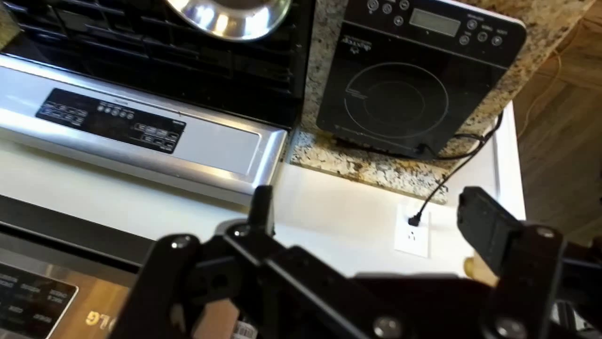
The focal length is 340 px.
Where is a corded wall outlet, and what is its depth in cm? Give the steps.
Pixel: (410, 244)
Edge pixels: (395, 229), (429, 231)
Size in the image = √((429 - 395)² + (231 - 229)²) = 34 px
Actual size ≈ 8.4 cm
Distance = focal length · actual size / size in the image = 340 · 8.4 / 34 = 84.0 cm
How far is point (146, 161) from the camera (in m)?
0.729
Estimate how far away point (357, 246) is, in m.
0.814
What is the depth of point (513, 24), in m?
0.548
